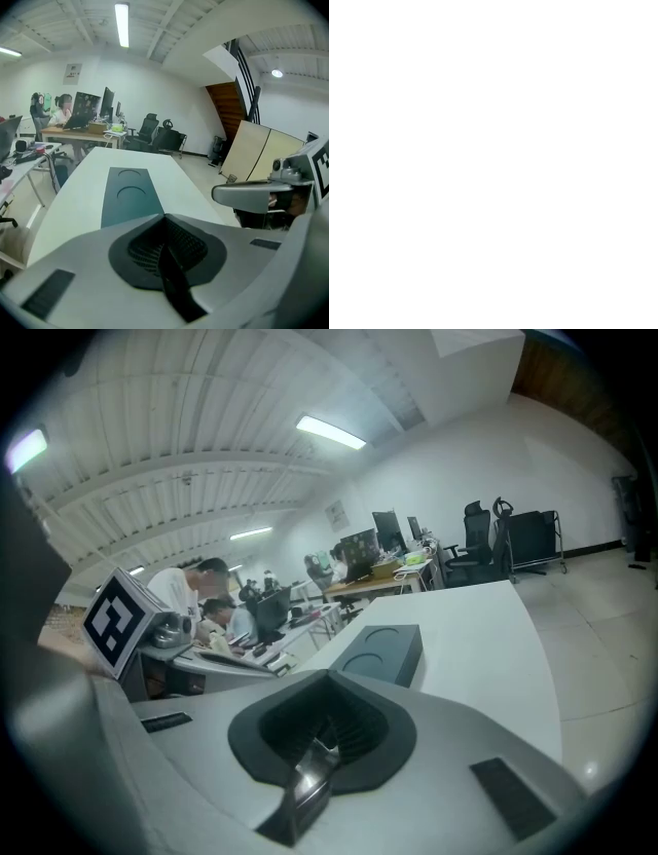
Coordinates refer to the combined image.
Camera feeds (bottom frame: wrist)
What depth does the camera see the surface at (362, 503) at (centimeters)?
306.5 cm.
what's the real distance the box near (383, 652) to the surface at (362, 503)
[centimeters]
353.0 cm.
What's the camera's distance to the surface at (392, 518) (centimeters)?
163.3 cm.
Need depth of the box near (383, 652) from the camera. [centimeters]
31.0 cm.
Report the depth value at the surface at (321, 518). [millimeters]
3817 mm.
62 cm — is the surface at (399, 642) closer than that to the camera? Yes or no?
Yes.
